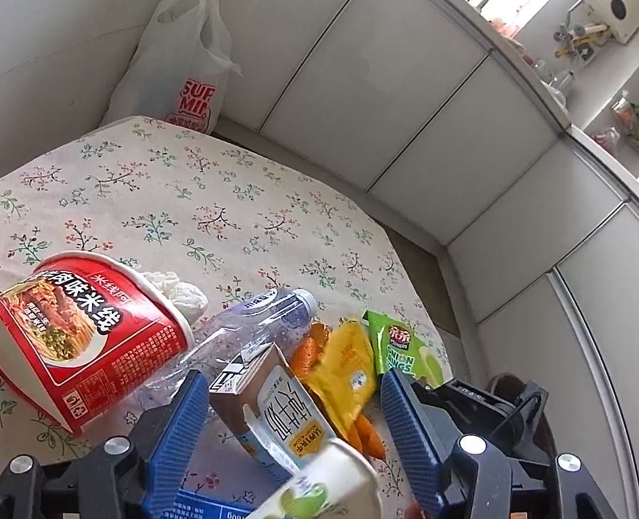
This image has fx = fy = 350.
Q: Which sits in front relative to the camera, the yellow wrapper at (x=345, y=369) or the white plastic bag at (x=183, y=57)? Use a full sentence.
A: Of the yellow wrapper at (x=345, y=369) and the white plastic bag at (x=183, y=57), the one in front from the camera's view is the yellow wrapper.
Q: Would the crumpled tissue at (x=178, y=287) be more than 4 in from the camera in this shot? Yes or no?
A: Yes.
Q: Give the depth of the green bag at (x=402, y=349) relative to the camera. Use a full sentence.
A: The range from the camera to the green bag at (x=402, y=349) is 33.8 cm.
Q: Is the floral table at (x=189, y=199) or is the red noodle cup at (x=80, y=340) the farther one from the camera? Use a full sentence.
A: Comparing how far the floral table at (x=189, y=199) and the red noodle cup at (x=80, y=340) are from the camera, the farther is the floral table.
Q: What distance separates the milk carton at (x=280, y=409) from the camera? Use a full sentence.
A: Along the camera's viewing axis, the milk carton at (x=280, y=409) is 21.9 cm out.
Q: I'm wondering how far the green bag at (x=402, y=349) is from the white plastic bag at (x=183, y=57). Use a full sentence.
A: Measured point to point, the white plastic bag at (x=183, y=57) and the green bag at (x=402, y=349) are 74.0 cm apart.
